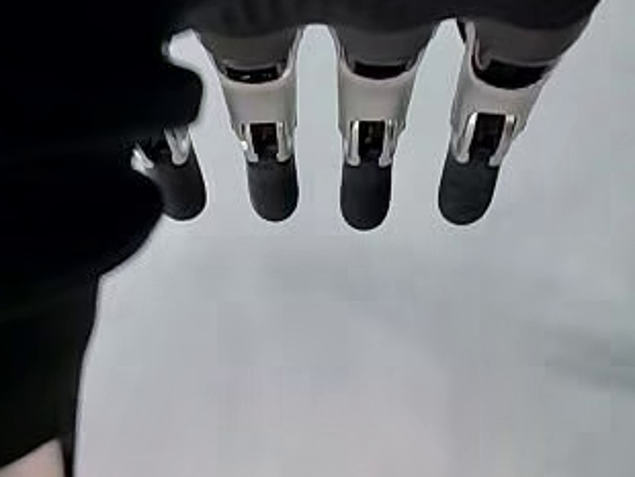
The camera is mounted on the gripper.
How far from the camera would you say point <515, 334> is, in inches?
11.3 inches
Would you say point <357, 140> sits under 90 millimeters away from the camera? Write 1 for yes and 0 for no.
0
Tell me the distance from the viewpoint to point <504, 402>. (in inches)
11.0 inches
